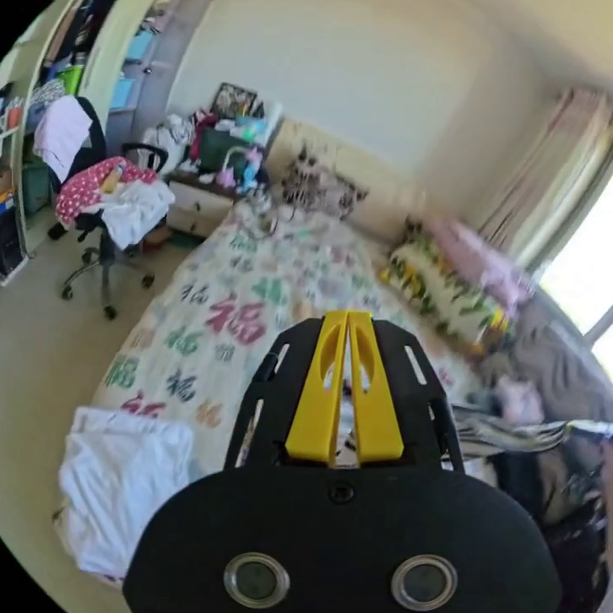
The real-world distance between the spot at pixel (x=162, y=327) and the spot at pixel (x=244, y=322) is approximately 24.9 cm.
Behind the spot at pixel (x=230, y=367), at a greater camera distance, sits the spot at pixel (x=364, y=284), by 59.9 cm.
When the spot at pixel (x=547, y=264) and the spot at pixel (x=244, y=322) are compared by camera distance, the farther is the spot at pixel (x=547, y=264).
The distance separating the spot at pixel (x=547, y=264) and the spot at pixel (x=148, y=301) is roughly 242.9 cm.
